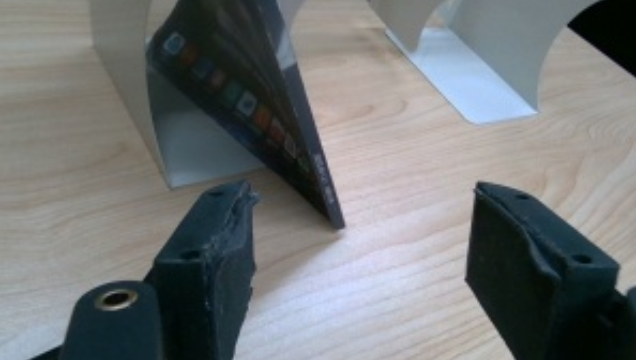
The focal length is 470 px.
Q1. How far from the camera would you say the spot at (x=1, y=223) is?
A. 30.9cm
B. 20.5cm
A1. B

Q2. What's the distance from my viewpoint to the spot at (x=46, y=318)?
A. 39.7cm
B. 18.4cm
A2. B

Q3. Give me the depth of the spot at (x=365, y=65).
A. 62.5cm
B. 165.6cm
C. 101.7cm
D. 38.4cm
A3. D

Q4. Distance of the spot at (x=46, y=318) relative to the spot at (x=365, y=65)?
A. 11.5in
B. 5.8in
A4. A

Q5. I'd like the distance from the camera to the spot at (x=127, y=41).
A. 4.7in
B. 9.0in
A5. B

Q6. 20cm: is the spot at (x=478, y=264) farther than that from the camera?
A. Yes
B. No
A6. B

